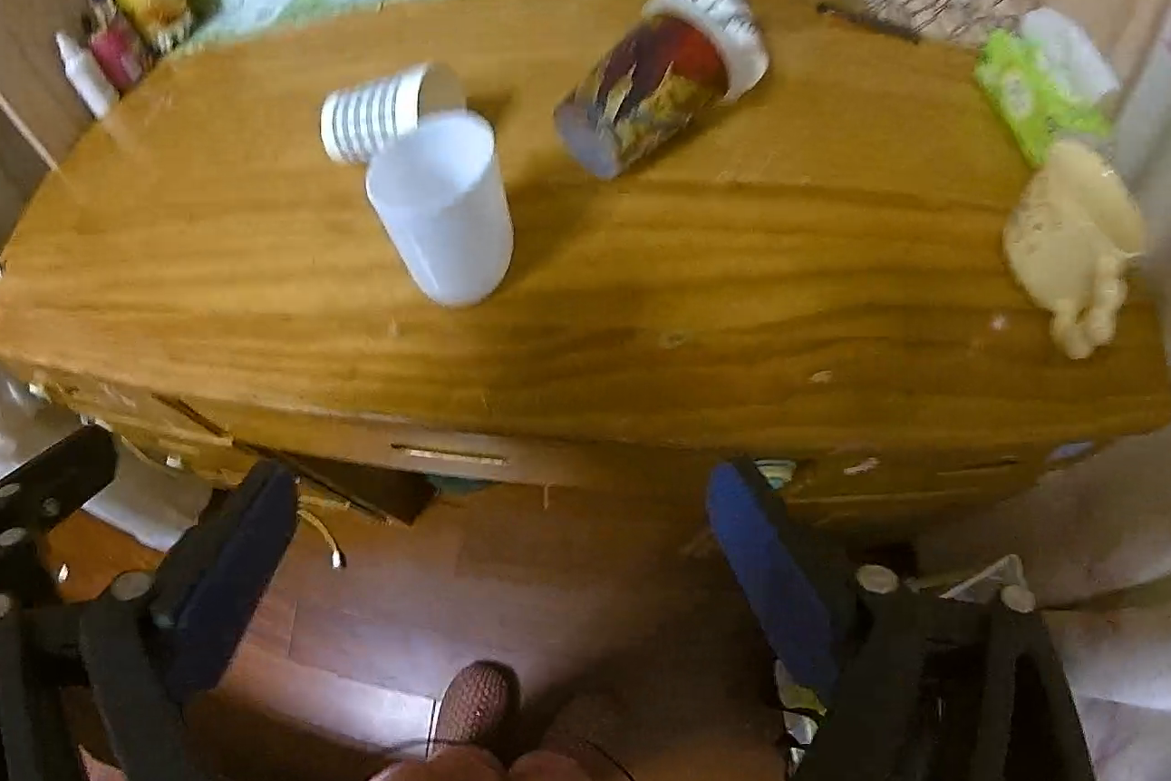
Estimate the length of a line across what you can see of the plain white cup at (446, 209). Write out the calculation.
Physical span: about 6.0 cm
Edges: (382, 222), (506, 198)
Span in pixels = sqrt((506 - 382)^2 + (222 - 198)^2) = 126 px
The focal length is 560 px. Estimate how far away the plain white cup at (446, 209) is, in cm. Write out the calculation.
Distance = focal length * physical span / span in pixels = 560 * 6.0 / 126 = 26.7 cm
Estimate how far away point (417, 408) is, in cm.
28.5
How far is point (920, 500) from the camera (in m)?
0.390
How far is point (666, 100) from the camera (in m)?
0.304
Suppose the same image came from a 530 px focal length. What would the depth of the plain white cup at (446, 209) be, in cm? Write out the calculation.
Distance = focal length * physical span / span in pixels = 530 * 6.0 / 126 = 25.2 cm
